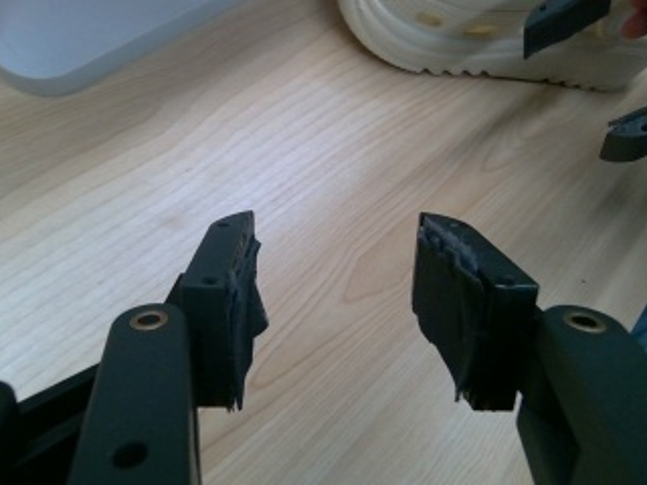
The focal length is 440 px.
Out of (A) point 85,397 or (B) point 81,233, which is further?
(B) point 81,233

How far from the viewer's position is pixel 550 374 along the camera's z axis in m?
0.068

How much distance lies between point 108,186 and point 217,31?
11.1 cm

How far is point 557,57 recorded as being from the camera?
298 mm

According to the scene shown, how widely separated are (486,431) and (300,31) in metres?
0.239

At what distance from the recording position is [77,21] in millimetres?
199

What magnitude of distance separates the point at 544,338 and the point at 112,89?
21.0 cm

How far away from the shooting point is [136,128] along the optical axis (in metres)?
0.202

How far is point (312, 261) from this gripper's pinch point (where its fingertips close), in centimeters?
9.9

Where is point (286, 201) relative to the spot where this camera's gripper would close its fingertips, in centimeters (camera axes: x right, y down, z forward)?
(-2.1, -2.3, 10.5)

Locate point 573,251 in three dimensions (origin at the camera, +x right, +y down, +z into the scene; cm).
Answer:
(15.1, 0.6, 27.6)

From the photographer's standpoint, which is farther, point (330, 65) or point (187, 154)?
point (330, 65)

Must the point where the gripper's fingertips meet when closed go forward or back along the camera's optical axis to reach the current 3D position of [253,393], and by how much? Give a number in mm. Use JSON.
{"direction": "forward", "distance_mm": 69}

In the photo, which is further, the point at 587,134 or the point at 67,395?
the point at 587,134

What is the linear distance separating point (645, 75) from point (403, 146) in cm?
26.0

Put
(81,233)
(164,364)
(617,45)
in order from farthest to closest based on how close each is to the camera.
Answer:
(617,45) > (81,233) > (164,364)

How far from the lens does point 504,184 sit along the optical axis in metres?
0.274

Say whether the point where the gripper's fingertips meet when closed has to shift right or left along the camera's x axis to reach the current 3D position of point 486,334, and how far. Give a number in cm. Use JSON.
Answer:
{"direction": "right", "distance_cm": 2.6}

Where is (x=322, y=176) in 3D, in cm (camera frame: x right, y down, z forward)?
(-0.1, -3.4, 22.9)

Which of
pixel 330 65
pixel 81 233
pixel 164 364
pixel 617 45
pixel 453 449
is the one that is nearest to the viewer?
pixel 164 364

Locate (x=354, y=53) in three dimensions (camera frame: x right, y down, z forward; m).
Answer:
(0.019, -0.115, 0.269)

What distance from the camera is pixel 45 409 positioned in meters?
0.062

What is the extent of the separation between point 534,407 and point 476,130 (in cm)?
23.7

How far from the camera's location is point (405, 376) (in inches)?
8.19

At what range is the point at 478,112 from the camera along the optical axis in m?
0.289

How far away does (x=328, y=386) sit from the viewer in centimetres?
19.3

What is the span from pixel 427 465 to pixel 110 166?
195 mm
